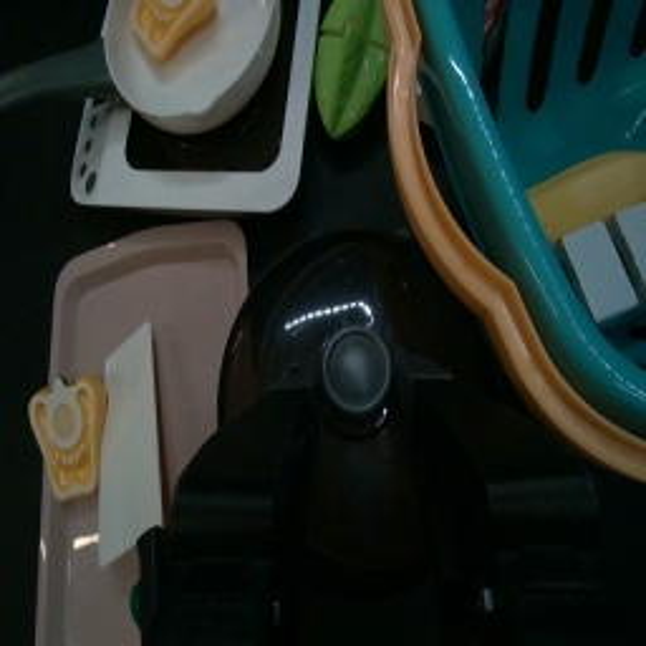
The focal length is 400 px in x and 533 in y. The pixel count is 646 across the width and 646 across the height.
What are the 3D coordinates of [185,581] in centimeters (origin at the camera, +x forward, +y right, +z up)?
(7.1, -2.5, -3.5)

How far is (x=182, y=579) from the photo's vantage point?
0.234 feet

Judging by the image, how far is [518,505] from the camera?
6.9 centimetres

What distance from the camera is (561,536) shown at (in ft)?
0.226

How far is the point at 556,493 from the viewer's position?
0.070 metres

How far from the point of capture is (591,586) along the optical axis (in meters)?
0.065

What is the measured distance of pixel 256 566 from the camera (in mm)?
73

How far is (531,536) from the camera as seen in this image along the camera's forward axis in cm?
6.9

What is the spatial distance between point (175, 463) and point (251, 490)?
0.677ft

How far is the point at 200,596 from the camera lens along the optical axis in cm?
6.9

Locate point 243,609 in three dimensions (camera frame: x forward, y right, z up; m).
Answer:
(0.068, -0.014, -0.037)

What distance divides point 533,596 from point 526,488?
0.013 metres

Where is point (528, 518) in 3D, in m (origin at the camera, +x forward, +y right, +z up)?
(0.069, 0.036, -0.026)

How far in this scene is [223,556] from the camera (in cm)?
7.1
